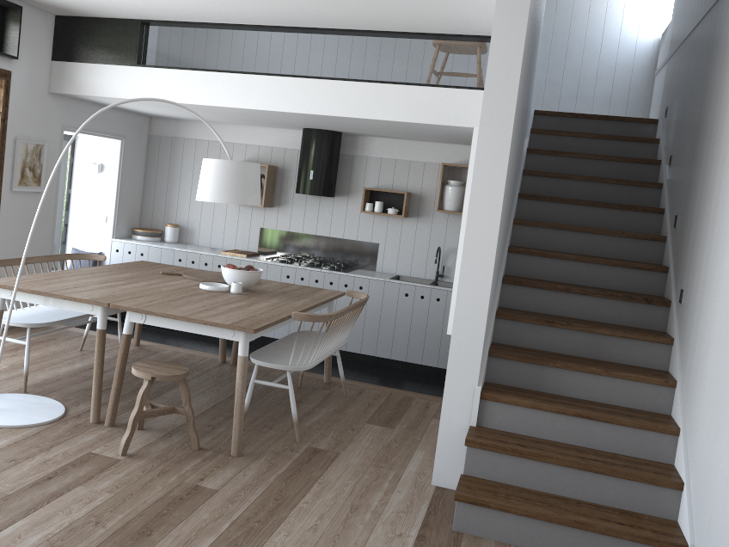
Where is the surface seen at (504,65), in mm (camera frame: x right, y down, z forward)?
(734, -1101, 4067)

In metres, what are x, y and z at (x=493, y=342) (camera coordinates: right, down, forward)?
(0.78, 0.42, 4.75)

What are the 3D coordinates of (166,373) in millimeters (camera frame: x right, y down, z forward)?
(-1099, 558, 4170)

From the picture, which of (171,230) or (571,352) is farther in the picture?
(171,230)

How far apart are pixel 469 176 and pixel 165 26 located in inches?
137

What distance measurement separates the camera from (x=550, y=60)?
296 inches

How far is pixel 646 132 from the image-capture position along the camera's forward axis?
6.54 meters

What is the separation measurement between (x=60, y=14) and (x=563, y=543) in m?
5.85

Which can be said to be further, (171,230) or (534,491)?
(171,230)

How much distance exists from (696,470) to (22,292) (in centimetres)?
386

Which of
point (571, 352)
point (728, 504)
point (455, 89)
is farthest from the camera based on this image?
point (455, 89)

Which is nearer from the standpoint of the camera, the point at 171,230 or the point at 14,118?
the point at 14,118

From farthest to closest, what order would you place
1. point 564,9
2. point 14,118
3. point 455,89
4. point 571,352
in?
1. point 564,9
2. point 14,118
3. point 455,89
4. point 571,352

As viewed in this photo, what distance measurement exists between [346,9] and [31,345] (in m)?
3.70

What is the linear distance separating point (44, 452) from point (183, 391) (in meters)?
0.81

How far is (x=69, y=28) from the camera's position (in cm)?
657

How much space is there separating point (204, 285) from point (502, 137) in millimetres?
2398

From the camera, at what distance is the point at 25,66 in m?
6.31

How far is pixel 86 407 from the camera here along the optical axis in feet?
15.7

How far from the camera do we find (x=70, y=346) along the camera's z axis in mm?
6265

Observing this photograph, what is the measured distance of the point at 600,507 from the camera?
12.6 feet

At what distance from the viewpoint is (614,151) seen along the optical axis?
6347mm

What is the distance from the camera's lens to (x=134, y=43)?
6.44 meters
